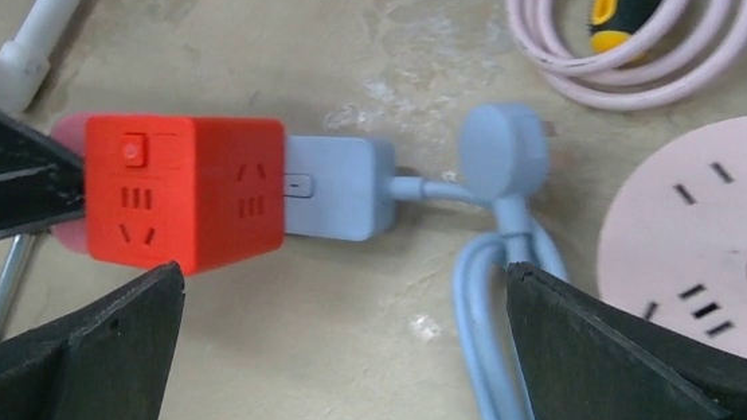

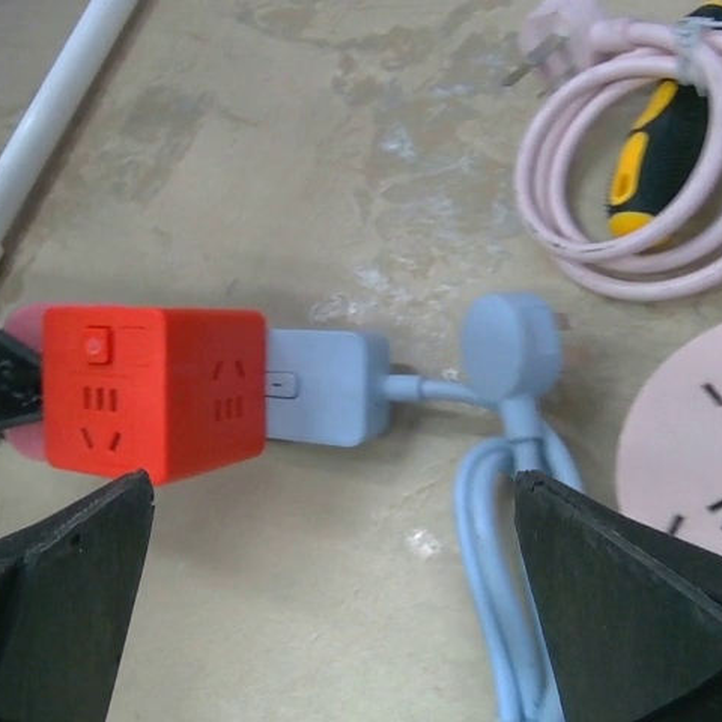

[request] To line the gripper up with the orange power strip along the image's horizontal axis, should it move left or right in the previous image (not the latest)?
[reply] left
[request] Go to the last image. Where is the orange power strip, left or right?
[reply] left
